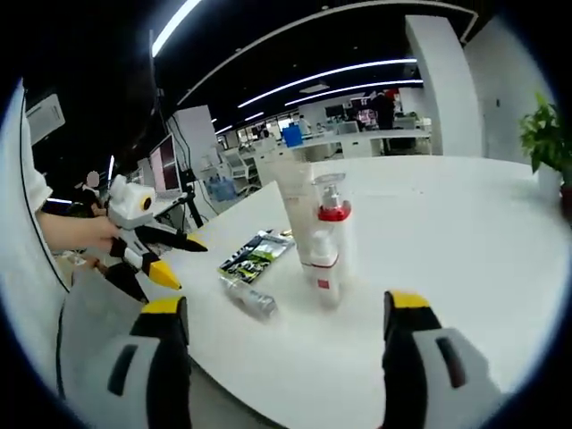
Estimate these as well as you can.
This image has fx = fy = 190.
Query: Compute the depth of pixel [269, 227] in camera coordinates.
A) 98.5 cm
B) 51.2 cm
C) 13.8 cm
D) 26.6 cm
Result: B)
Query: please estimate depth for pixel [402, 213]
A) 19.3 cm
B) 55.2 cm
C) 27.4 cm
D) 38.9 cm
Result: D)
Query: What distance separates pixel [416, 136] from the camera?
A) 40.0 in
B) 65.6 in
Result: B)
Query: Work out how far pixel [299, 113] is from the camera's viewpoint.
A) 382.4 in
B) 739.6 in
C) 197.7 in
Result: C)
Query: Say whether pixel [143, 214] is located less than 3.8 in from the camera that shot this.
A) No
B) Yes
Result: A)
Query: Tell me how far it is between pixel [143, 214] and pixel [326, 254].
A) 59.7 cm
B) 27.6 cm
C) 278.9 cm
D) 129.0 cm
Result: B)
